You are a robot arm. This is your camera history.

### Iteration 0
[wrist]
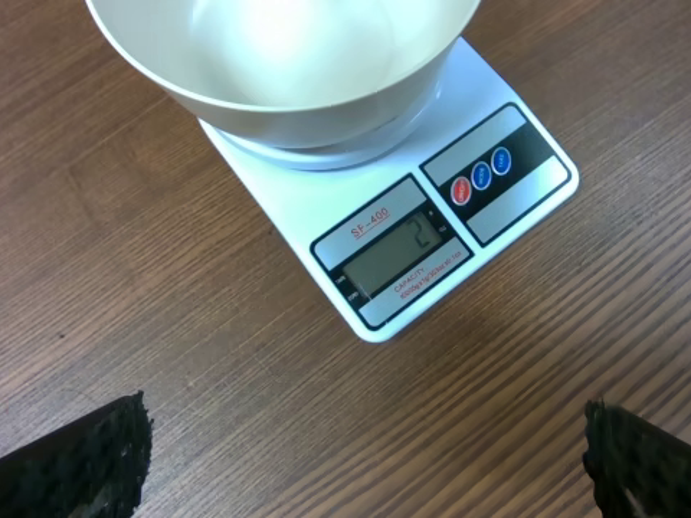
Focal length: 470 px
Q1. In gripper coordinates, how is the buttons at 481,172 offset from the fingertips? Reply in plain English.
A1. 5.7 cm right, 0.4 cm up and 17.8 cm forward, gripper frame.

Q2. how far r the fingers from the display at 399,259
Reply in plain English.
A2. It's 15.2 cm.


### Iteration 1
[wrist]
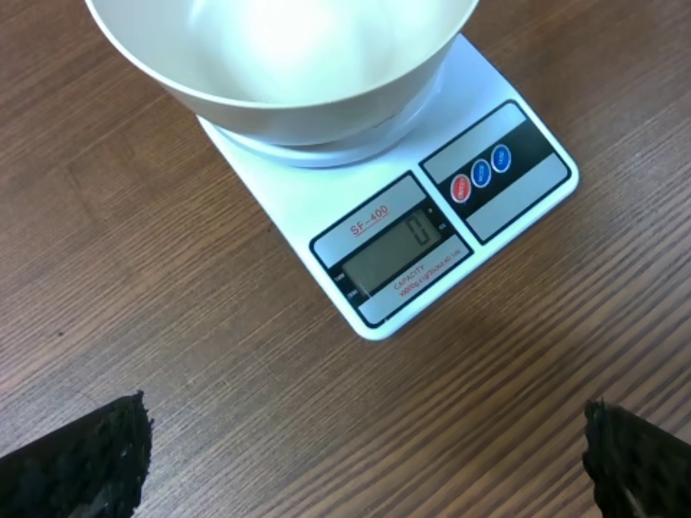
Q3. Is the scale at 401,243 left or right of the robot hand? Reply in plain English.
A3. right


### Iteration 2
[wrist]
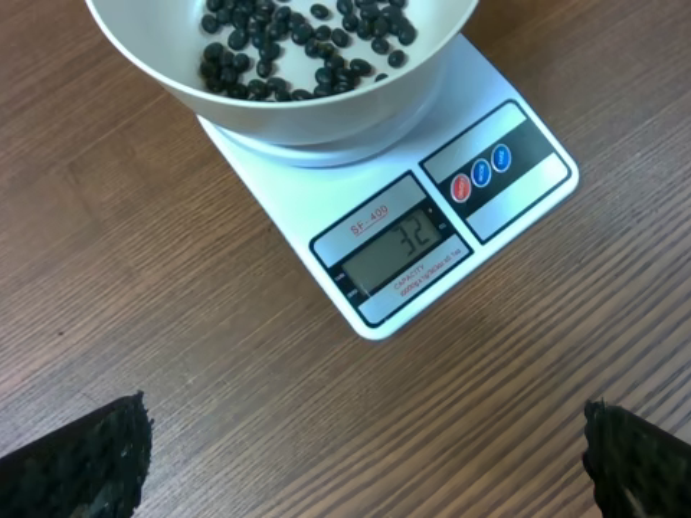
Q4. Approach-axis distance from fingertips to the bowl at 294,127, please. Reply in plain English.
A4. Estimated 11.8 cm.

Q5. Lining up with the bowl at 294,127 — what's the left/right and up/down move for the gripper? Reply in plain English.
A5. The offset is 3.2 cm left and 3.8 cm up.


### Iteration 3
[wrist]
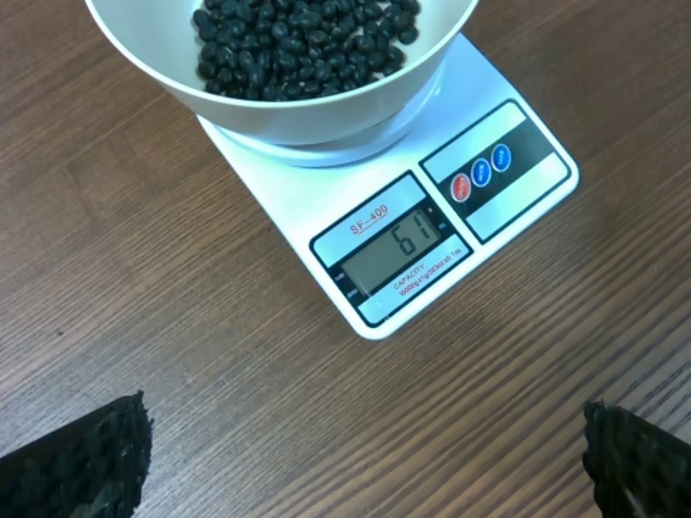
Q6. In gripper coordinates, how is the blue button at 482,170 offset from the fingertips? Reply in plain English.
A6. Looks like 5.6 cm right, 0.5 cm up and 17.7 cm forward.


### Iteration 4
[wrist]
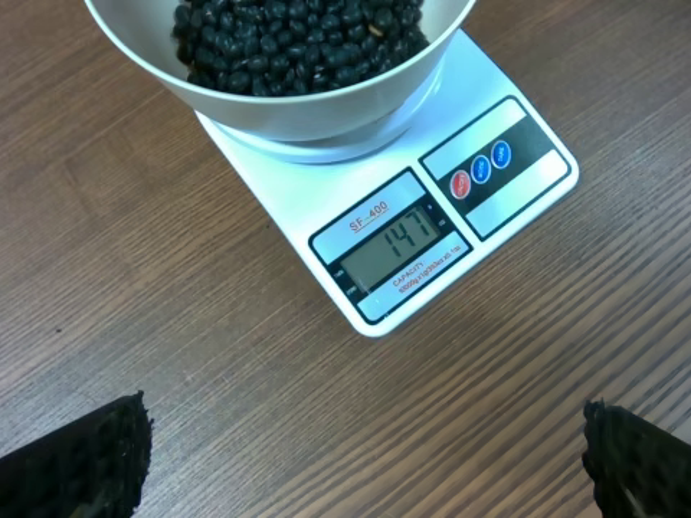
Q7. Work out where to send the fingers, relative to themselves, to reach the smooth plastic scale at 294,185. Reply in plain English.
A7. Move 4.4 cm left, 0.0 cm up and 16.5 cm forward.

